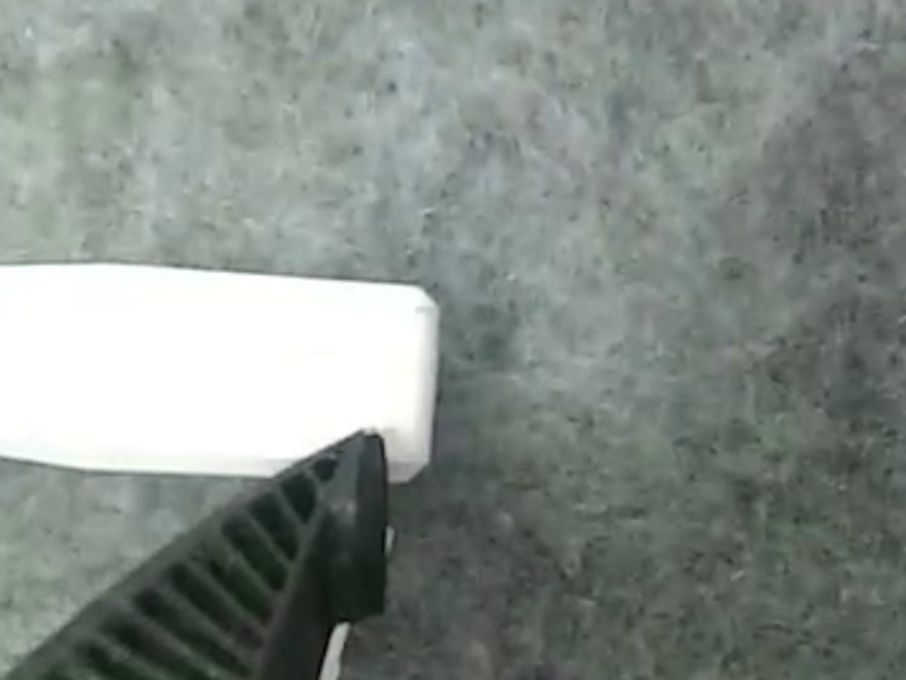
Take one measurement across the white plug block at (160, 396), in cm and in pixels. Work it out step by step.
Real size ≈ 2.4 cm
Opposite edges: (156, 472), (167, 269)
Apparent size = √((167 - 156)² + (472 - 269)²) = 203 px
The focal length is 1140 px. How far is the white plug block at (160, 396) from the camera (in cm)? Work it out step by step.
Distance from the camera = focal length × real size / apparent size = 1140 × 2.4 / 203 = 13.5 cm
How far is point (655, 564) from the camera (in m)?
0.150
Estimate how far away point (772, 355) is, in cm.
15.6
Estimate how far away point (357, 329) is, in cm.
13.1
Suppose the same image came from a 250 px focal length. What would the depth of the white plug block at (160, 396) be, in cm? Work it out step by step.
Distance from the camera = focal length × real size / apparent size = 250 × 2.4 / 203 = 3.0 cm
